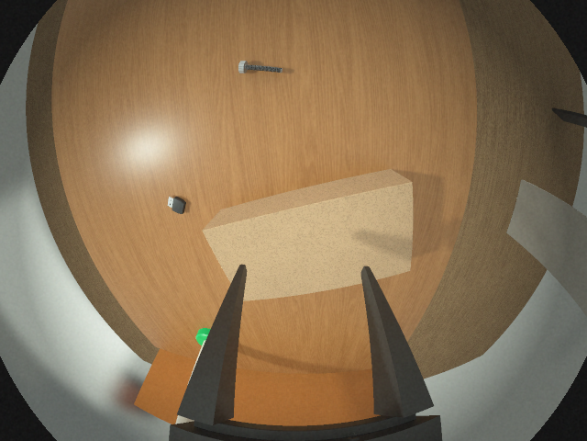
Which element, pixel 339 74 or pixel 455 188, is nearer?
pixel 339 74

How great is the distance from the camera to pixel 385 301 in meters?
0.10

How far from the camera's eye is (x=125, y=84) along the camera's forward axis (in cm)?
16.4

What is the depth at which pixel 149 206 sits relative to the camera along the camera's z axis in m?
0.24

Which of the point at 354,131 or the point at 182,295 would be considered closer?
the point at 354,131

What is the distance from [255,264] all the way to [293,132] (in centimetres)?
14.3

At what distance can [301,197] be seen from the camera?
0.20 meters

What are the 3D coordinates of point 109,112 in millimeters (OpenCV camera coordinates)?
(-277, -162, 180)

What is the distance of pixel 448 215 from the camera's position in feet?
0.73

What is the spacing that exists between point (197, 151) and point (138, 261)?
0.26 meters

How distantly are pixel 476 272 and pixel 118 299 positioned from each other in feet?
8.50

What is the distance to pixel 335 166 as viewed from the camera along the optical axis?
0.21m

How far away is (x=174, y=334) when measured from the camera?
416 millimetres

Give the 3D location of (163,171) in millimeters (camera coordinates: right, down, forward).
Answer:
(-171, -64, 221)

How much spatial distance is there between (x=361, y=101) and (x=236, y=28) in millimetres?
163

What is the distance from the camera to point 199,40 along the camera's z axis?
0.15 metres

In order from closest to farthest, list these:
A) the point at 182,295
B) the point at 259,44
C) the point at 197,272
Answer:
the point at 259,44 → the point at 197,272 → the point at 182,295
